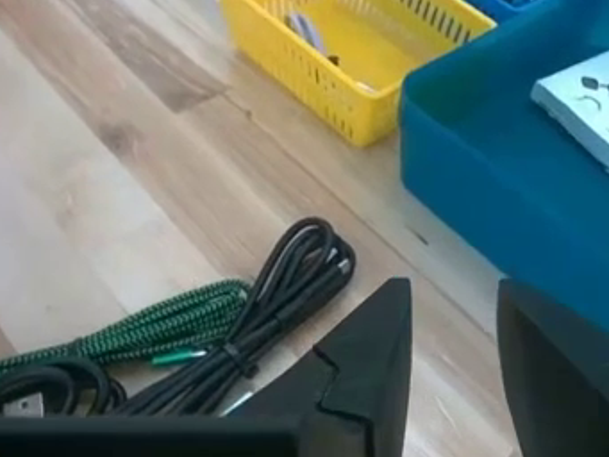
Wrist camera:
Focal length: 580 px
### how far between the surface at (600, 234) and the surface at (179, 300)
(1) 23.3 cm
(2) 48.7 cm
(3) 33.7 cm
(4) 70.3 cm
(1) 23.3 cm

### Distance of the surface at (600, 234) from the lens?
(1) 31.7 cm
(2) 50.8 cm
(1) 31.7 cm

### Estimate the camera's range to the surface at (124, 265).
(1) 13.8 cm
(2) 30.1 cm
(2) 30.1 cm

